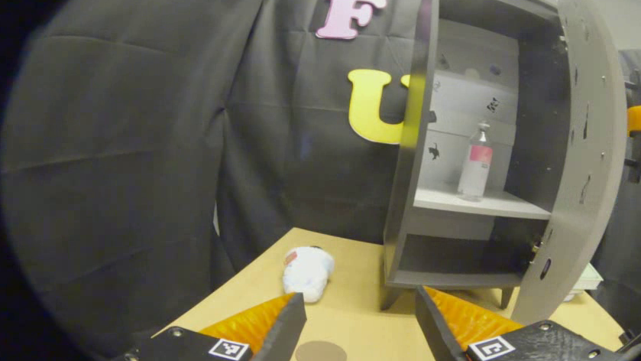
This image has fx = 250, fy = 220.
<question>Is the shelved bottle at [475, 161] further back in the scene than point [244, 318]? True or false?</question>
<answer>true</answer>
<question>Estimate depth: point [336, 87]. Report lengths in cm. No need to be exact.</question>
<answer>around 89 cm</answer>
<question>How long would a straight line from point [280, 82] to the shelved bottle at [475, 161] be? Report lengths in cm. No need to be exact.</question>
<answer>around 81 cm</answer>
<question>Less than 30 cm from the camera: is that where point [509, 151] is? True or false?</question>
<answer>false</answer>
